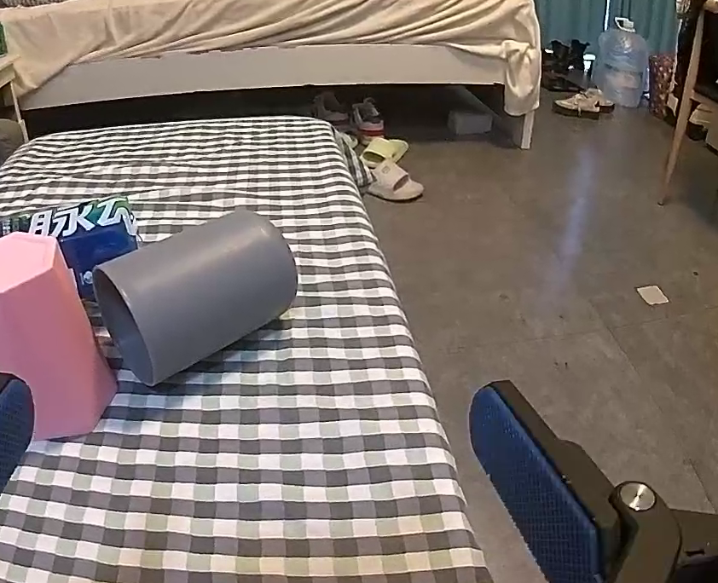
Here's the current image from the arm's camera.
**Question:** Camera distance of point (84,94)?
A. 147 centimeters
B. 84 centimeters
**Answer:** A

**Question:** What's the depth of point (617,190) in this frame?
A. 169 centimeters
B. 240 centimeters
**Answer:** A

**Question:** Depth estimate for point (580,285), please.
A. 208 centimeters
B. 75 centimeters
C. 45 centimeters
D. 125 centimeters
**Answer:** D

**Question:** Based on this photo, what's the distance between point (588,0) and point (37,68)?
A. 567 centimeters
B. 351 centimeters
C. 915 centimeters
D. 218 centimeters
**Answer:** B

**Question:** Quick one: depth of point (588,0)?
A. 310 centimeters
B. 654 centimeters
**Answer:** A

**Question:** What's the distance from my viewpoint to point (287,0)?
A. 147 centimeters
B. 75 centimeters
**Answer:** A

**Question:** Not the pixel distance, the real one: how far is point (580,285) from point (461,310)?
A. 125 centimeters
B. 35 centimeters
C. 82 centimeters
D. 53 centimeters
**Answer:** B

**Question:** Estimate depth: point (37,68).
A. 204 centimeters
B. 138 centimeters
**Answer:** B

